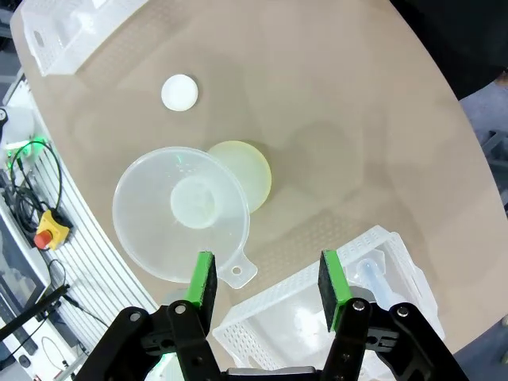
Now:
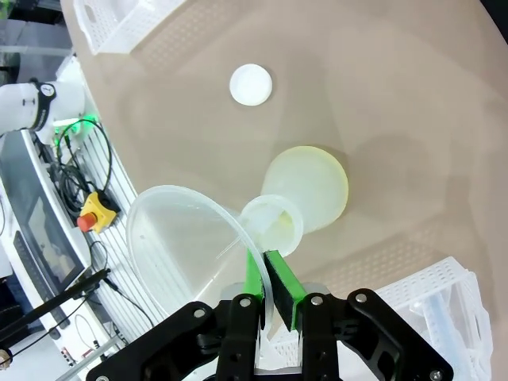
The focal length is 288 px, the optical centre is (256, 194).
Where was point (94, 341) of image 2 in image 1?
[63, 361]
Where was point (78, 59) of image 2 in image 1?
[28, 83]
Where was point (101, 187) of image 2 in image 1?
[54, 206]
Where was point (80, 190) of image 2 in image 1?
[34, 211]
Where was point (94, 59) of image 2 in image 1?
[43, 81]
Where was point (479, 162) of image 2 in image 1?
[391, 137]
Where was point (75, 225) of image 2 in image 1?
[33, 245]
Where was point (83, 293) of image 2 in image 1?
[46, 313]
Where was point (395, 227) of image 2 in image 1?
[320, 204]
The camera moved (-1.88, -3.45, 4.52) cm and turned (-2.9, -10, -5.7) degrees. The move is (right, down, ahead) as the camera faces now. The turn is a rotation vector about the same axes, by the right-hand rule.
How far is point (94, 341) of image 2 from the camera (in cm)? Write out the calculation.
Same point in image 1: (63, 361)
Lens distortion: too large to triangulate
Estimated depth ≈ 78.7 cm
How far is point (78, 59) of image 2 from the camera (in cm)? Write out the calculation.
Same point in image 1: (28, 83)
Lens distortion: too large to triangulate
Estimated depth ≈ 45.1 cm
